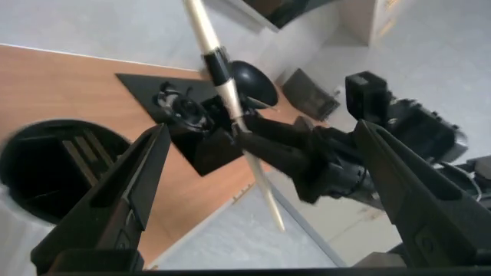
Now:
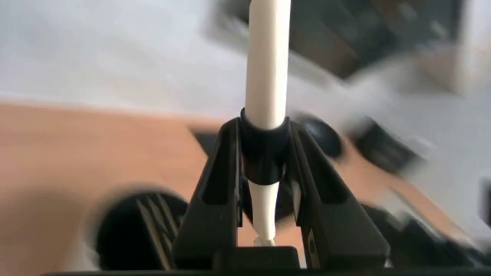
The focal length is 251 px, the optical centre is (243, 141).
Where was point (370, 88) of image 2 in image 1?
[298, 37]
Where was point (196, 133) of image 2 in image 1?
[116, 73]
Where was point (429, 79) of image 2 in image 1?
[348, 32]
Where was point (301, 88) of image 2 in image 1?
[233, 31]
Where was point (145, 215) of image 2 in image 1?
[65, 144]
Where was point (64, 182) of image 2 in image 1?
out of view
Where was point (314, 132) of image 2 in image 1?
[246, 76]
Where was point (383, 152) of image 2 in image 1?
[308, 100]
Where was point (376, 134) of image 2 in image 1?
[302, 83]
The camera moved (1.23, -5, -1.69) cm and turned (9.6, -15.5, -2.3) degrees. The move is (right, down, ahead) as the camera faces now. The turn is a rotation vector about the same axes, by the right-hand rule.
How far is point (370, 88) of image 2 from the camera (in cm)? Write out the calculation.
In image 1: (298, 37)
Lens distortion: small
Without the rotation = (298, 37) rotated by (-9.6, 15.5, 2.3) degrees = (374, 79)
Parallax in y = 79 - 88 = -9 px, too small to triangulate
Depth ≈ 150.9 cm
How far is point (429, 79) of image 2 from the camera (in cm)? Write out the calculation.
In image 1: (348, 32)
Lens distortion: small
Without the rotation = (348, 32) rotated by (-9.6, 15.5, 2.3) degrees = (435, 72)
Parallax in y = 72 - 79 = -7 px, too small to triangulate
Depth ≈ 172.2 cm
